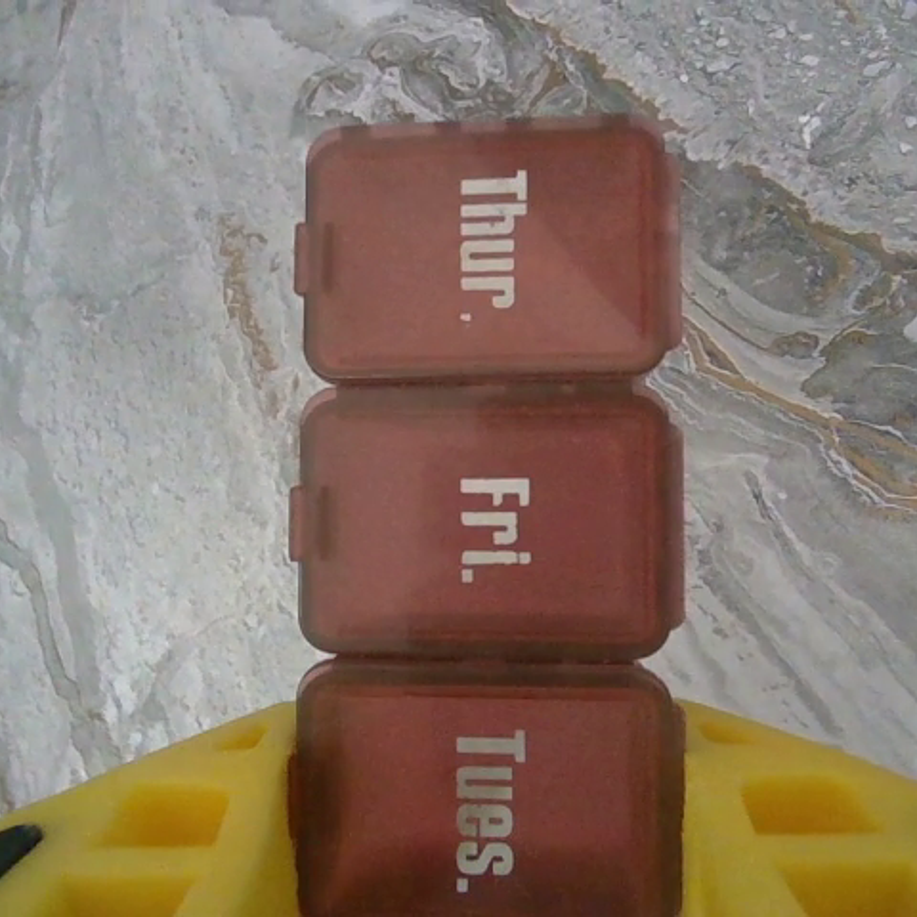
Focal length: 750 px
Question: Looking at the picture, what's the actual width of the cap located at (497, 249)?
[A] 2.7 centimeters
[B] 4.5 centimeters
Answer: A

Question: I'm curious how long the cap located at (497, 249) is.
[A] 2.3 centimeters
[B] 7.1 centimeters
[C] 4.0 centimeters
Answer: C

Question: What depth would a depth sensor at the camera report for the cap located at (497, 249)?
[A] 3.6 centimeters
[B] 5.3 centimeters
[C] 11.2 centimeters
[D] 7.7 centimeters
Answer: D

